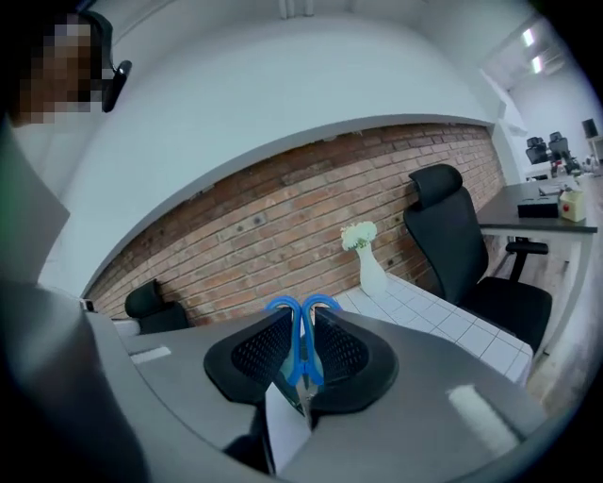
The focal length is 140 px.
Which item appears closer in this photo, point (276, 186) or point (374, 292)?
point (374, 292)

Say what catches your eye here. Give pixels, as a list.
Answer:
- scissors (301,343)

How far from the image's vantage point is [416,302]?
35.3cm

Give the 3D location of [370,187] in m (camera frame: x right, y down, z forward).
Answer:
(0.309, -0.236, 0.591)

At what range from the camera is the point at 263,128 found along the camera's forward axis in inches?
17.14

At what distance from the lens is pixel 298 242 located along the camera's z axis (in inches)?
23.44

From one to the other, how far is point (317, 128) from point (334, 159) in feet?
0.534

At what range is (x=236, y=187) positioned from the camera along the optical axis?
1.881 ft

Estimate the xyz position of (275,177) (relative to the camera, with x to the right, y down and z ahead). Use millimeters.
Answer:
(-117, -263, 577)

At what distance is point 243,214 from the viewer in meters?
0.582

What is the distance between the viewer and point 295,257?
599mm

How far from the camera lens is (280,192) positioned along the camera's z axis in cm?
58.2

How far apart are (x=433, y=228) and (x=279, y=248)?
682 mm

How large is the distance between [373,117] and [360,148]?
0.507 feet

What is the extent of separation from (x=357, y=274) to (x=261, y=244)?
1.459 feet

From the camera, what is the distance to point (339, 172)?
584mm

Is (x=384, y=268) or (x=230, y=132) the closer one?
(x=230, y=132)
